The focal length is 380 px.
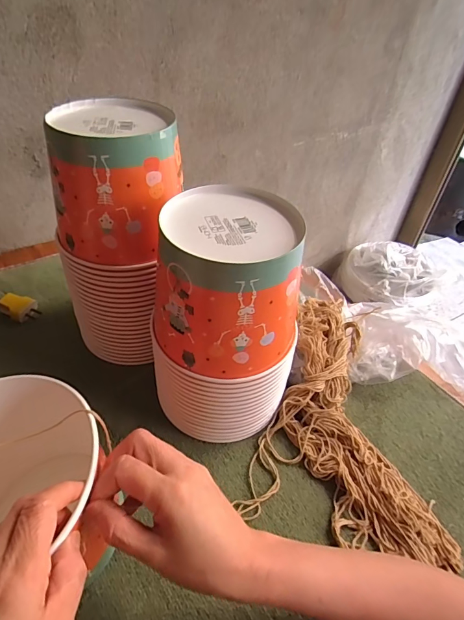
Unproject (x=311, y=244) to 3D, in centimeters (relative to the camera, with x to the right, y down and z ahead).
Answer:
(27.2, -22.7, 131.3)

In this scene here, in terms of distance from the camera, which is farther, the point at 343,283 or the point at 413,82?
the point at 343,283

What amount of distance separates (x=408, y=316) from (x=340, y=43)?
2.292ft

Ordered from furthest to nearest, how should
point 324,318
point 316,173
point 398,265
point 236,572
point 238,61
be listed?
point 398,265
point 316,173
point 238,61
point 324,318
point 236,572

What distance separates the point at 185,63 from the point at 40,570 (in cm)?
76.7

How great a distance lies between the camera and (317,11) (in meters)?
0.797

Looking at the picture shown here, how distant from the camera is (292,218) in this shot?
36.1 centimetres

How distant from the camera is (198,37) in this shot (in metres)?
0.685

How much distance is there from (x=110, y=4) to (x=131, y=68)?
89 millimetres

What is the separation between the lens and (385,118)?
1112 millimetres

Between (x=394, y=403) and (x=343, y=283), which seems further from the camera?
(x=343, y=283)

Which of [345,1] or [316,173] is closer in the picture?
[345,1]

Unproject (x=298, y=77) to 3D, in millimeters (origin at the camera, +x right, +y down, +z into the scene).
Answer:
(149, -525, 858)

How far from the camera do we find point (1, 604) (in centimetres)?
18.7

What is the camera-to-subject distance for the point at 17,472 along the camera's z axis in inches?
15.26

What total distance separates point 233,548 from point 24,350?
41.2 centimetres

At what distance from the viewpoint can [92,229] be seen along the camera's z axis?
398 mm

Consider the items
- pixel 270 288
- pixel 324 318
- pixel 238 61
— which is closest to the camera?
pixel 270 288

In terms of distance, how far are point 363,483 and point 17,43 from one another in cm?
73.8

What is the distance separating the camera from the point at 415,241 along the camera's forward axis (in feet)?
5.108

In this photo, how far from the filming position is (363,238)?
143.8 centimetres

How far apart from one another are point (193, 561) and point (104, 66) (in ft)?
2.306

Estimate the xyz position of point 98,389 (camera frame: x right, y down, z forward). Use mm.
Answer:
(-173, 103, 493)
